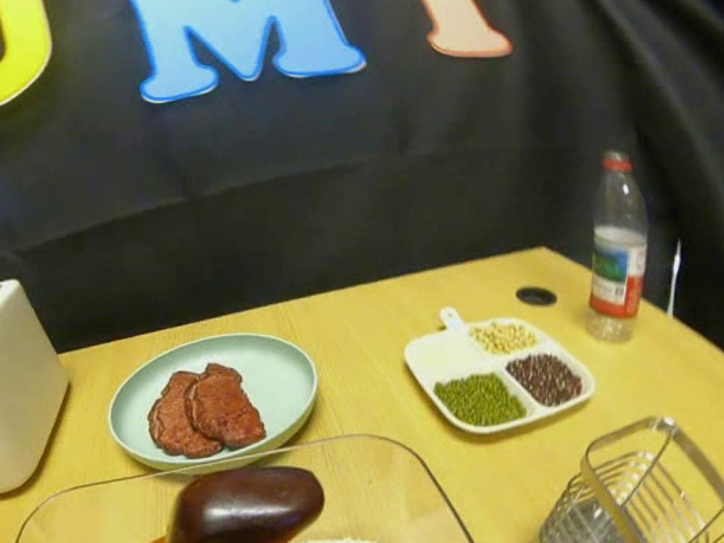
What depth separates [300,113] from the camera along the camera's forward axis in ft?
2.170

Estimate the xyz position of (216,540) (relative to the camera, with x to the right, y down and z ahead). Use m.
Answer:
(-0.022, 0.054, 0.063)

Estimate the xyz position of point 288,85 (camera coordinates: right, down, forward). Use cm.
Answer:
(-8.7, -33.1, 64.3)

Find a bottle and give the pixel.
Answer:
[617, 252]

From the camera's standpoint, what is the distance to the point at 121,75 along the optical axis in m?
0.554

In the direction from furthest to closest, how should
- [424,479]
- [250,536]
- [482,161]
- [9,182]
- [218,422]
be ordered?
1. [482,161]
2. [9,182]
3. [218,422]
4. [424,479]
5. [250,536]

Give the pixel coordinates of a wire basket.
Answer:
(631,522)

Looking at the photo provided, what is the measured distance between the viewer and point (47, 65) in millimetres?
503

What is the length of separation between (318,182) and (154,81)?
0.309 meters

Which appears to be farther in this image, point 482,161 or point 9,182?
point 482,161

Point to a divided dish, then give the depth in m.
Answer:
(499, 377), 0.411 m

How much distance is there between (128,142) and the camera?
1.927 ft

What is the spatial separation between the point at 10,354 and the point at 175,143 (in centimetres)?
43.2

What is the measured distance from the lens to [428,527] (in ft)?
0.846

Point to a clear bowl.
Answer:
[423, 508]

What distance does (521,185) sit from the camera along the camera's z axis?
0.812 meters

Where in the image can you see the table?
(701, 397)

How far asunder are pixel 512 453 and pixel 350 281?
18.98 inches

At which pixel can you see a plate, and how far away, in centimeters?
[284, 377], 43.5 centimeters

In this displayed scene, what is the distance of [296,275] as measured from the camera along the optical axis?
0.731 meters

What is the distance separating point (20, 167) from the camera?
0.530 meters

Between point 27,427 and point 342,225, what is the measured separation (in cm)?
56.2

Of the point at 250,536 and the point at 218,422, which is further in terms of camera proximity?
the point at 218,422
